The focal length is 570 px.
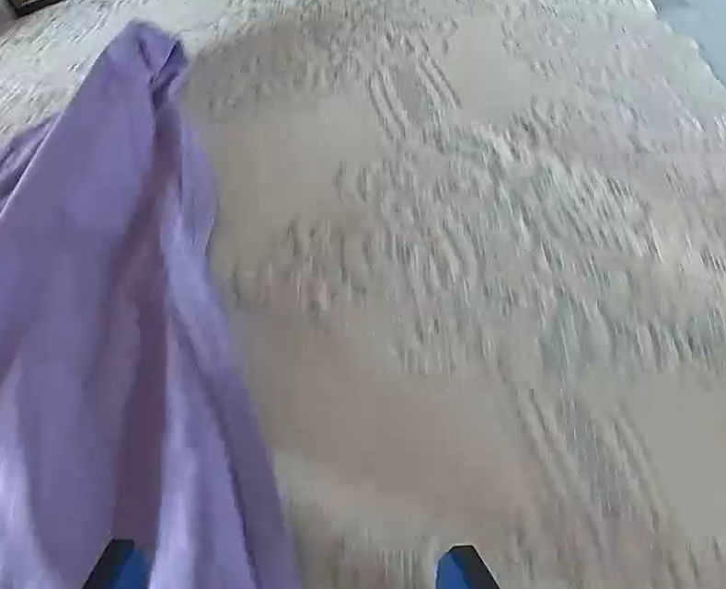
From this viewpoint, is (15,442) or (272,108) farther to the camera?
(272,108)

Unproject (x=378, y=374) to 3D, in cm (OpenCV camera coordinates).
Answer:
(0.6, 2.8, 19.9)

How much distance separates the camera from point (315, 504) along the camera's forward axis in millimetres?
177

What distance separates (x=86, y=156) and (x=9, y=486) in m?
0.152

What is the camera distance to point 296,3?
32.8 centimetres

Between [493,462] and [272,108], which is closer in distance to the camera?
[493,462]

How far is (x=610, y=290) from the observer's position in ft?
0.691

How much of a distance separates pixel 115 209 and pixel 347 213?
104 millimetres

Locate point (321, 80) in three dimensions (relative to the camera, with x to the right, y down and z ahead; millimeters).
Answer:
(-19, -115, 284)

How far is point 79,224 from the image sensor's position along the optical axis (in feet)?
0.743

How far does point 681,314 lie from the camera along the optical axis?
203 mm

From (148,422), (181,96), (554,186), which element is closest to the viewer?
(148,422)

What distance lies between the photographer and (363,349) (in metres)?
0.205

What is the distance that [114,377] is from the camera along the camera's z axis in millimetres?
199

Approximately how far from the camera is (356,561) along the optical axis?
16.6cm

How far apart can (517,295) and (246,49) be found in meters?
0.213

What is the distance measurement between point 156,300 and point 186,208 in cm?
4.7

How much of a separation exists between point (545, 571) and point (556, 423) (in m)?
0.051

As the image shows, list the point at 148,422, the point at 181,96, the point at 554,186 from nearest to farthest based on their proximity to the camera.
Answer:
the point at 148,422, the point at 554,186, the point at 181,96

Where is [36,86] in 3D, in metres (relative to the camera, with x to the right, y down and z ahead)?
(-0.212, -0.153, 0.318)

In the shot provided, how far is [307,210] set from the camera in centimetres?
23.9

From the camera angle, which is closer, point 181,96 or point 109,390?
point 109,390

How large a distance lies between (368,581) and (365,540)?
14 millimetres
